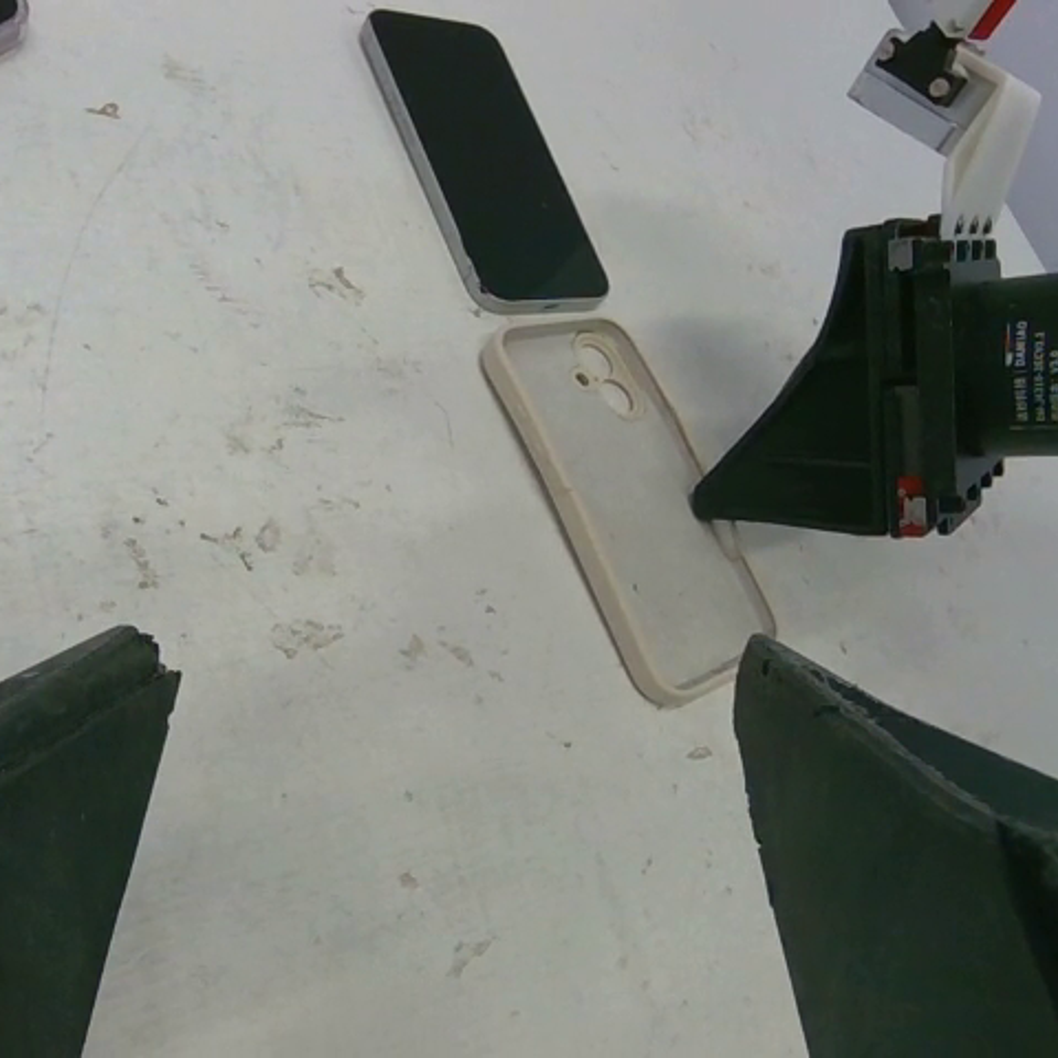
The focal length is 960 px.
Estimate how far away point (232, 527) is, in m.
0.280
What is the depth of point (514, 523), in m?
0.335
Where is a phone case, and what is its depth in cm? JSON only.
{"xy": [671, 583], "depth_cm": 35.7}
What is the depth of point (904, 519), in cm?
30.2
